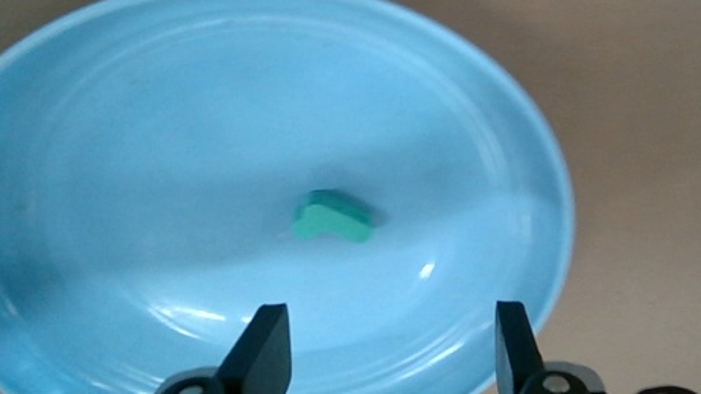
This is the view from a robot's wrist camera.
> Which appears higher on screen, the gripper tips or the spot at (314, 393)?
The gripper tips.
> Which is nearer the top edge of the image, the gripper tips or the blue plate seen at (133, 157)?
The blue plate seen at (133, 157).
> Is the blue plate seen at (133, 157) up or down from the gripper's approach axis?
Up.
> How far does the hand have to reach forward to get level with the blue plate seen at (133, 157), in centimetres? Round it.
2 cm.
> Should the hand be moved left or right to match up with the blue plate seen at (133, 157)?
Left.
